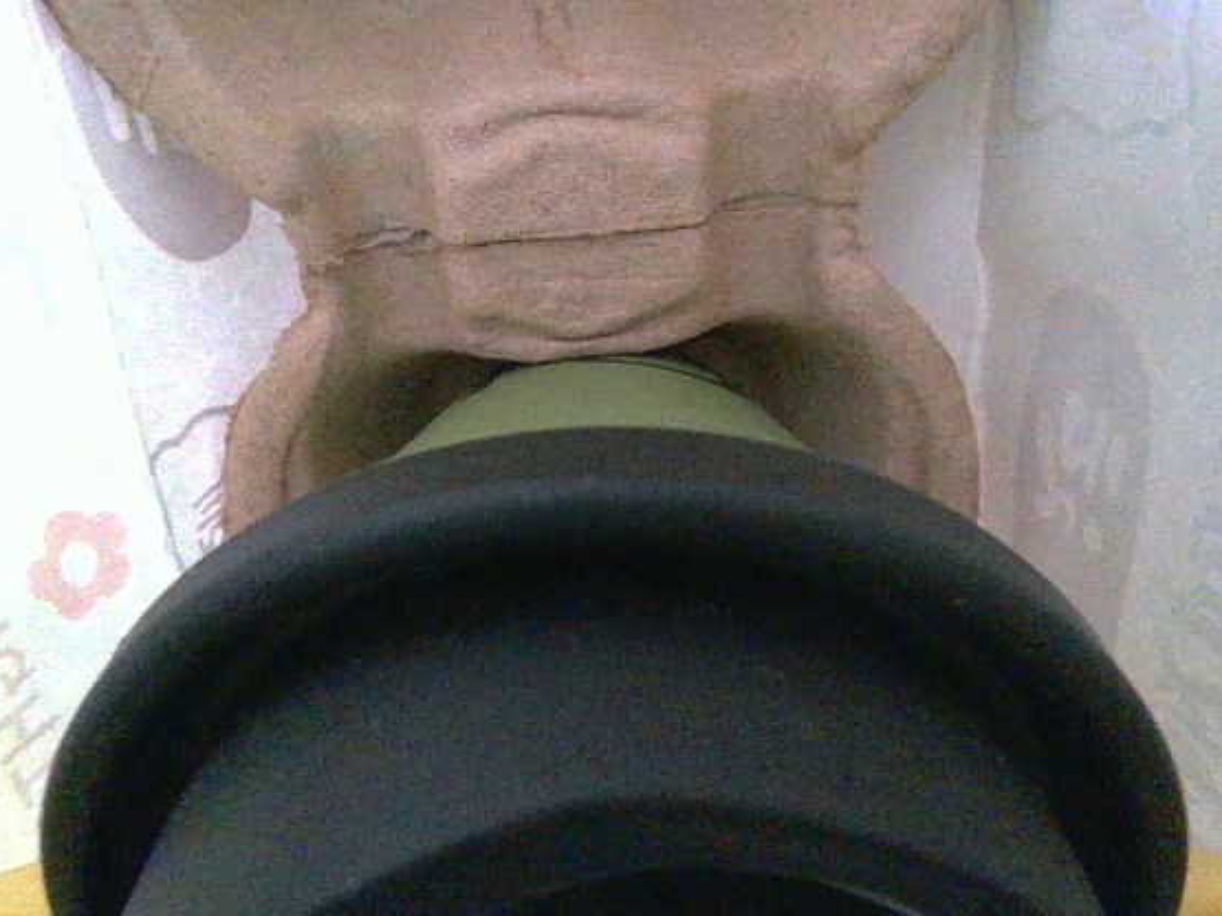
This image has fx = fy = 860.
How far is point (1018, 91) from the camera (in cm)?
13.6
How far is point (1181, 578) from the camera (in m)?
0.169
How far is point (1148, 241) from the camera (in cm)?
14.6
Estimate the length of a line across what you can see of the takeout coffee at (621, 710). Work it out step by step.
True span ≈ 7.8 cm
Edge pixels: (80, 710), (1146, 710)
Span in the image = 1146 − 80 = 1066 px
